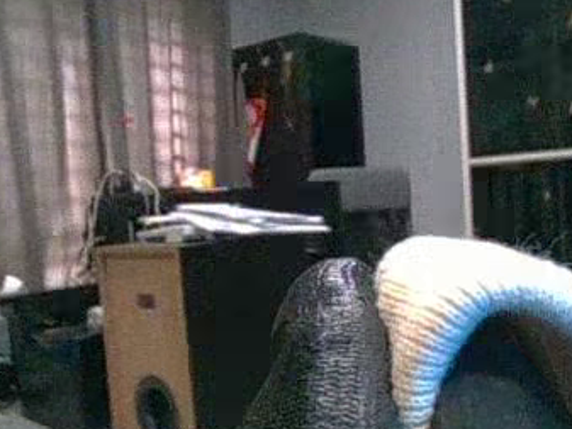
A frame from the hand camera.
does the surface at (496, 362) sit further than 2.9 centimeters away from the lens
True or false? True
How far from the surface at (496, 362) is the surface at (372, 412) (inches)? 0.7 inches
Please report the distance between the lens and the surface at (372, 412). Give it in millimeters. 62 millimeters
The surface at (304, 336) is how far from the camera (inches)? 2.7 inches
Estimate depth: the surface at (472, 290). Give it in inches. 2.7 inches
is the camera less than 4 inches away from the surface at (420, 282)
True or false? True
